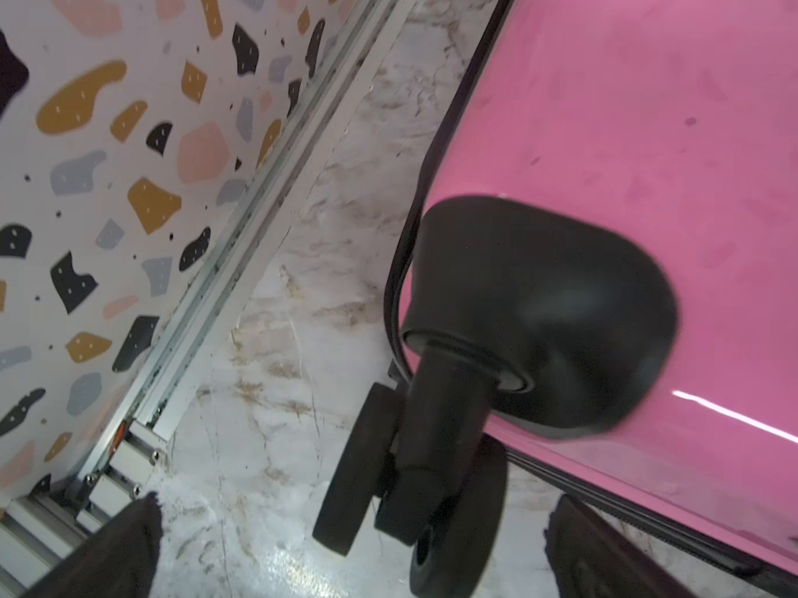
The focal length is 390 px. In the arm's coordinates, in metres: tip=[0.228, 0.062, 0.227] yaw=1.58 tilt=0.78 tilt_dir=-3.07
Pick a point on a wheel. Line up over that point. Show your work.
Wheel: at (452, 550)
Where the gripper would land: (362, 494)
Offset right in the image ~ 0.026 m
Offset up in the image ~ -0.013 m
Image right, in the arm's axes = (cos(yaw), sin(yaw)) = (cos(1.58), sin(1.58)) = (-0.009, 1.000)
Image up, in the arm's axes = (-sin(yaw), cos(yaw)) = (-1.000, -0.009)
Move = offset right * image right + offset up * image up = 0.026 * (-0.009, 1.000) + (-0.013) * (-1.000, -0.009) = (0.013, 0.026) m
Goal = tip + move = (0.228, 0.062) + (0.013, 0.026) = (0.241, 0.088) m
Length of the move = sqrt(0.013**2 + 0.026**2) = 0.029 m
Lined up already (within 0.02 m)? 0.029 >= 0.02, so no
